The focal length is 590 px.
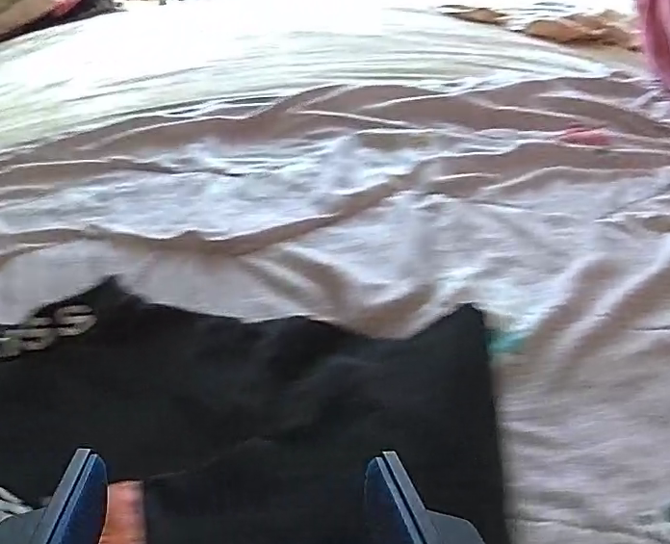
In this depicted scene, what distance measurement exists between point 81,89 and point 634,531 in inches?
35.68

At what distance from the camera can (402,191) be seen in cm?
42.3

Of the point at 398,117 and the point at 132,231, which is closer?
the point at 132,231

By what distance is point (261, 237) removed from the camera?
0.39 metres

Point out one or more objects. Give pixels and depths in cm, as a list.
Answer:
- bed (338, 148): 49.6 cm

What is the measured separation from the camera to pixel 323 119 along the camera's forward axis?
547mm

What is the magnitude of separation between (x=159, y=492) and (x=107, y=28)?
141.2 cm

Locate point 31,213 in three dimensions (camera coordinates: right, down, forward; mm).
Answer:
(-267, -57, 475)

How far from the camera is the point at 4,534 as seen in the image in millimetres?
79

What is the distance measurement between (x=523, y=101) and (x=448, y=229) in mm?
253

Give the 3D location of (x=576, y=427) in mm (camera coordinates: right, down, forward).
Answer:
(107, 65, 236)

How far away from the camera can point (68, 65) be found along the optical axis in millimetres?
1026

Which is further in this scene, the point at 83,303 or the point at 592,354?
the point at 83,303

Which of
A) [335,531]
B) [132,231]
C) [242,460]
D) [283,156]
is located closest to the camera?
[335,531]

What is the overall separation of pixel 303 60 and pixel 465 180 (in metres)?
0.45

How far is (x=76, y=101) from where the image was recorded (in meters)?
0.78

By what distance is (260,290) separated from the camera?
348 mm

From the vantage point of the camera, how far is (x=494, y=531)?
0.19m
